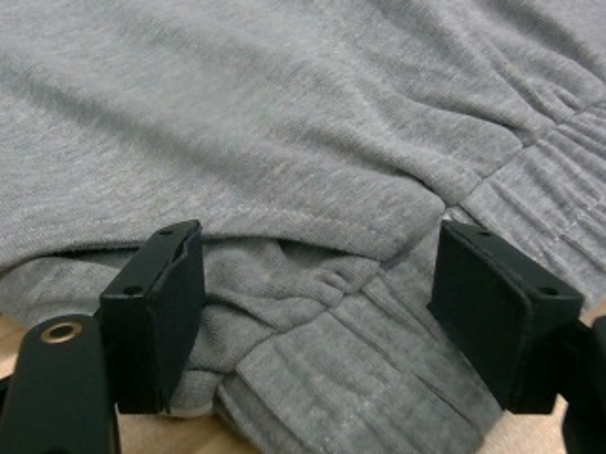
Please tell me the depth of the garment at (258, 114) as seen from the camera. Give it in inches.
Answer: 5.0
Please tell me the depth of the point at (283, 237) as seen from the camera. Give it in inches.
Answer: 3.9
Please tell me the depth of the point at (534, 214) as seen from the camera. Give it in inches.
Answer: 4.3
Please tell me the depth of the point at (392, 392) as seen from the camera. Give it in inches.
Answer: 3.2
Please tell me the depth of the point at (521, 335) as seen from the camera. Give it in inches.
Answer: 2.7
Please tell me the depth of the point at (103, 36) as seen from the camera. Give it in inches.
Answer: 6.0
